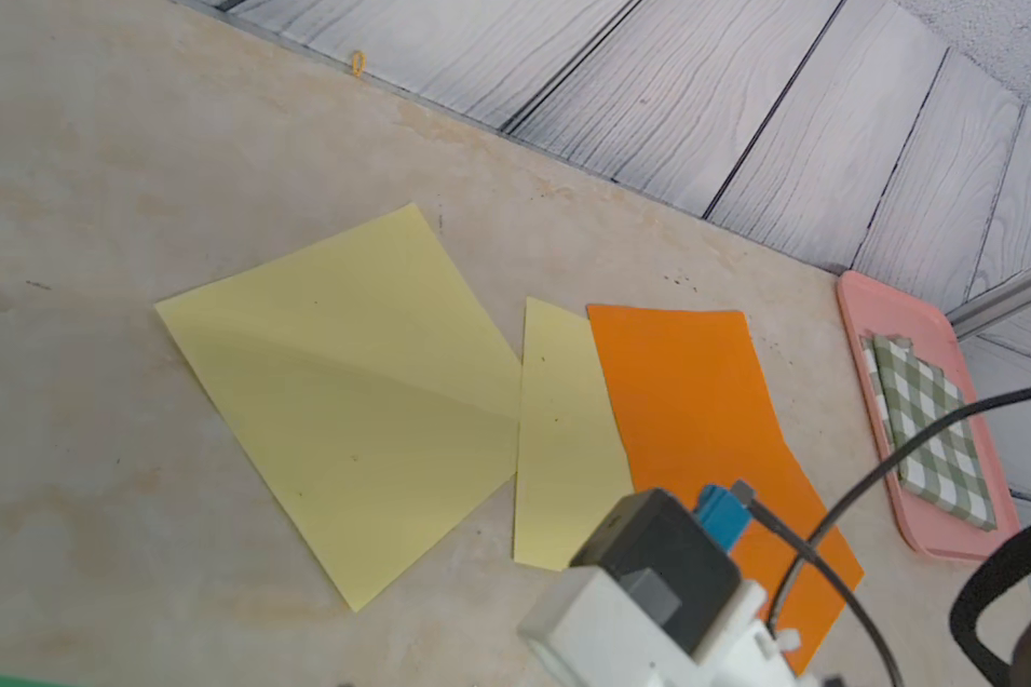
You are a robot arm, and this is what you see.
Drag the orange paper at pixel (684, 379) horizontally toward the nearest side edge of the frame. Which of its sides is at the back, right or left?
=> left
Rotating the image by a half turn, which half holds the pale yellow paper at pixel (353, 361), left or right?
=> right
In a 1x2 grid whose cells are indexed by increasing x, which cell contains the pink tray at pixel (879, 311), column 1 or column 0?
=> column 1
